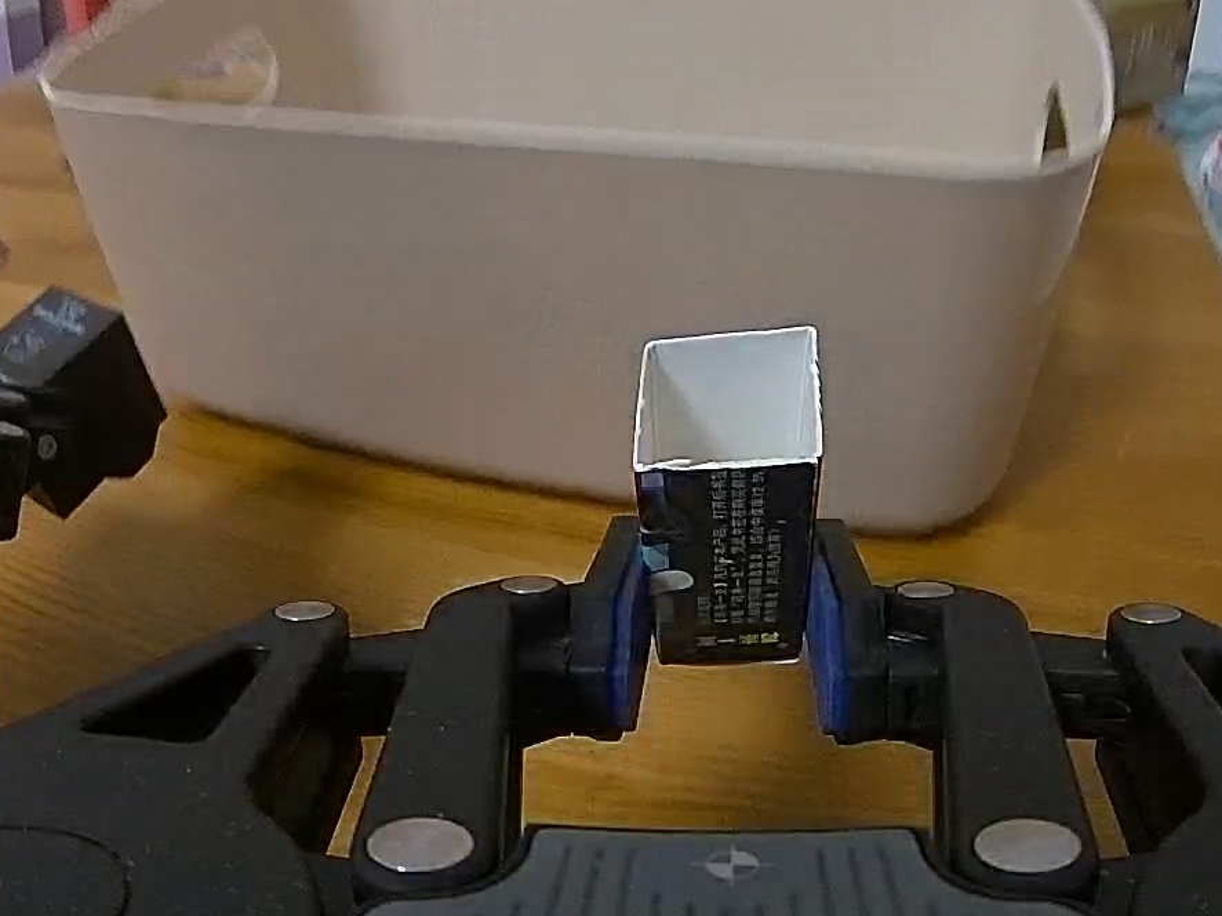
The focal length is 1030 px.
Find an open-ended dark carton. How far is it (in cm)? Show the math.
Pixel: (730, 484)
Endpoints: (638, 501), (820, 493)
Size in pixels = √((820 - 638)² + (501 - 493)²) = 182 px
Real size ≈ 2.1 cm
Depth = focal length × real size / size in pixels = 1030 × 2.1 / 182 = 11.9 cm
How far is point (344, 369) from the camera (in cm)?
26.6
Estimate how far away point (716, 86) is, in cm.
40.7
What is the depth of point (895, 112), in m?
0.393
